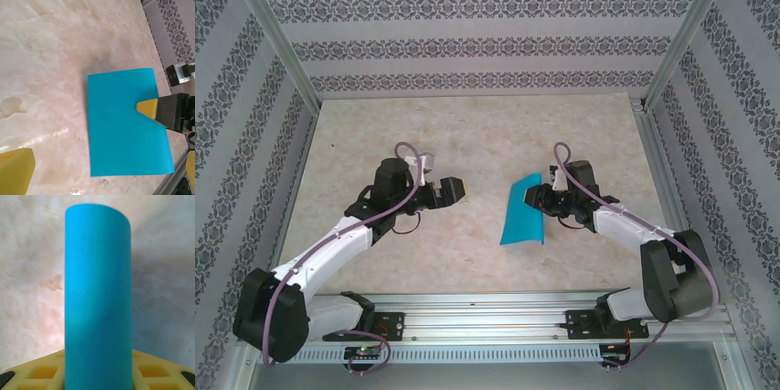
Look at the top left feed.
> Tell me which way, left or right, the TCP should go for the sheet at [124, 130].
Right
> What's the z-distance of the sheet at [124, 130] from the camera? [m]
Approx. 0.279 meters
